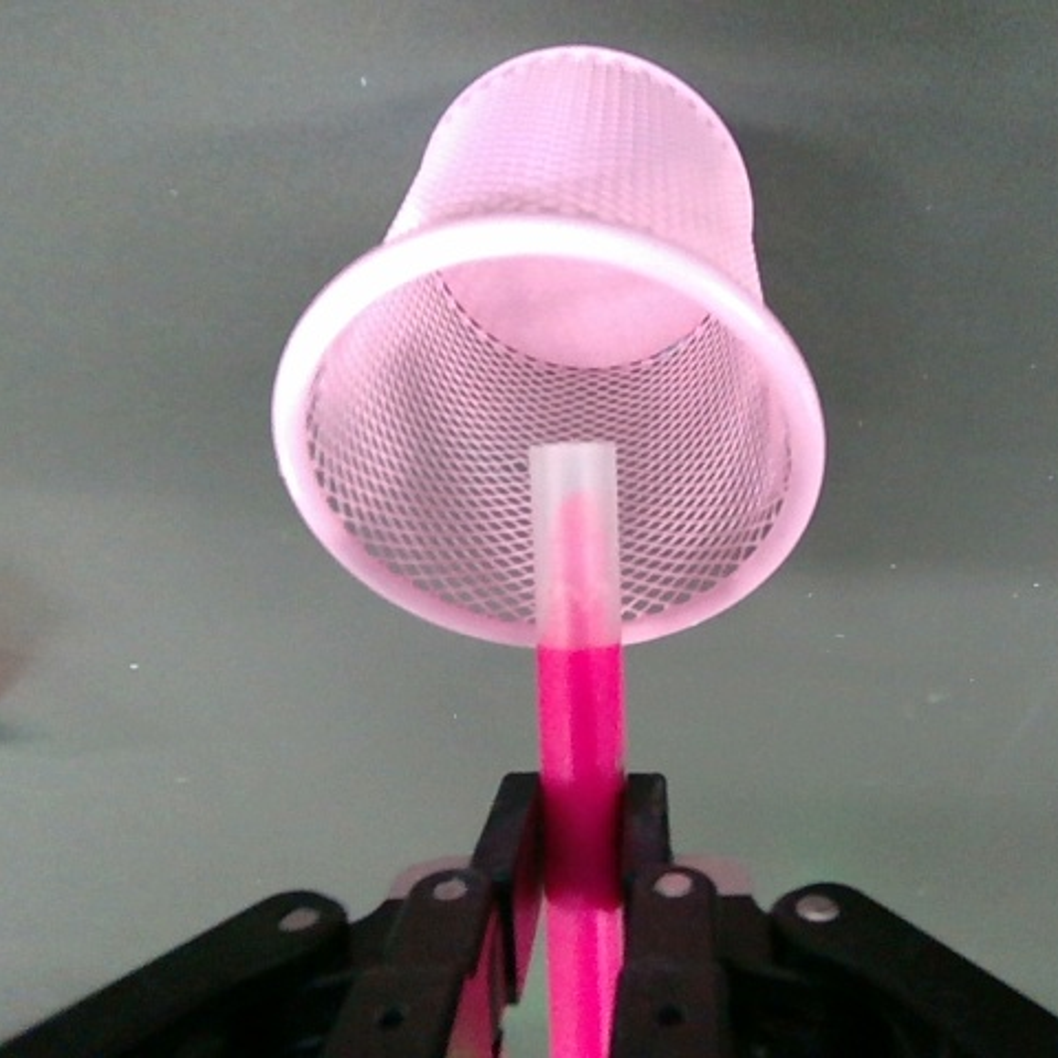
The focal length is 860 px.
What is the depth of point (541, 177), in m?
0.129
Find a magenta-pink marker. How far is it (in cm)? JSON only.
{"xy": [585, 684], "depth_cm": 14.4}
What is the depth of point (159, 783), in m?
0.405
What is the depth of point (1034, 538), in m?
0.284
